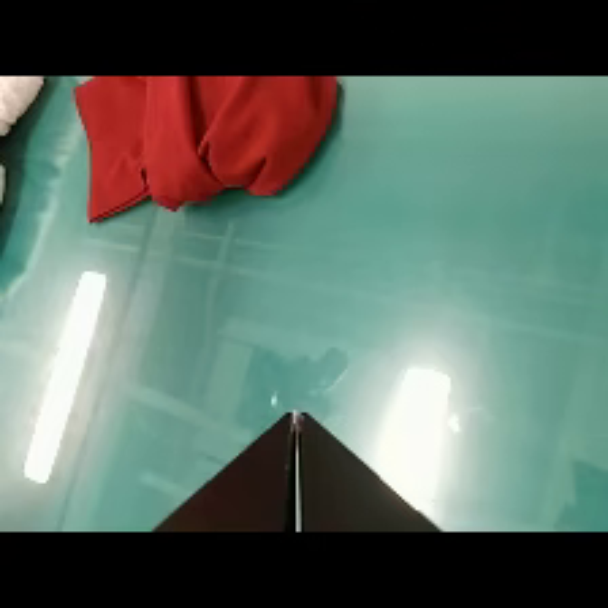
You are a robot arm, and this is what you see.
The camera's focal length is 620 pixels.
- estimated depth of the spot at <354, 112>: 48.2 cm
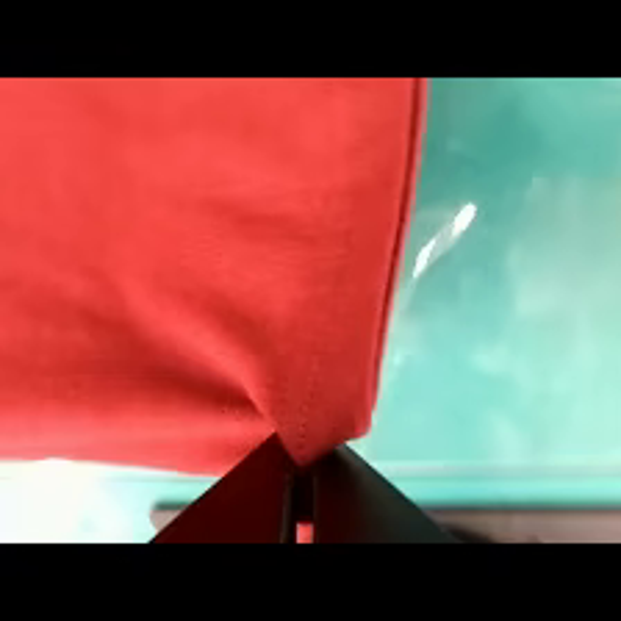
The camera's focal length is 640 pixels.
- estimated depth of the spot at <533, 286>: 21.2 cm
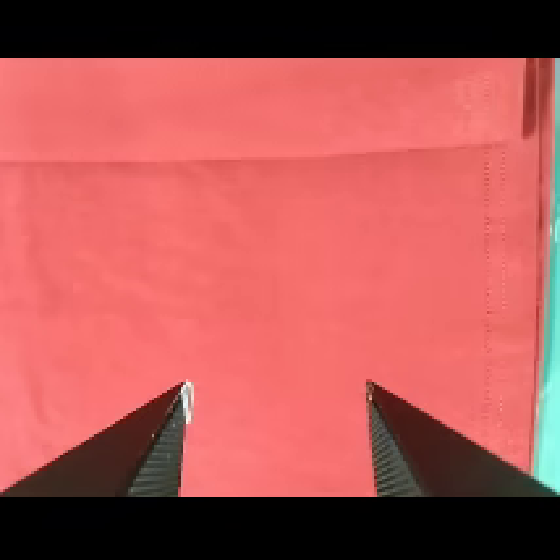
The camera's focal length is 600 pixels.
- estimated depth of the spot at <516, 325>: 29.3 cm
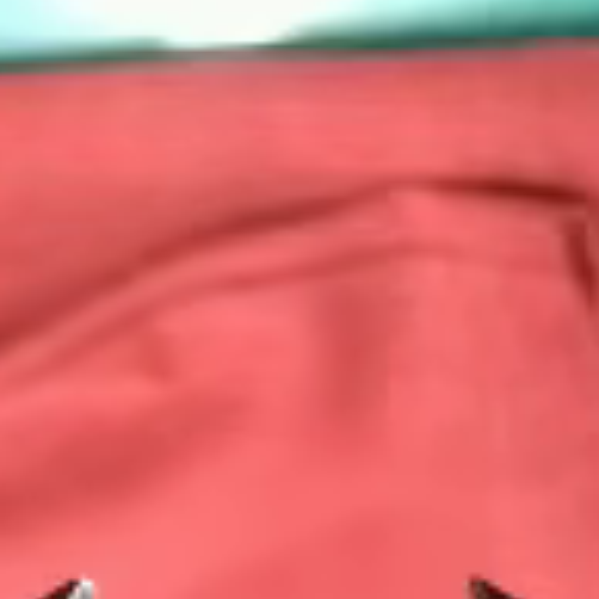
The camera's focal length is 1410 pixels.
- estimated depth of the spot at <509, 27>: 20.9 cm
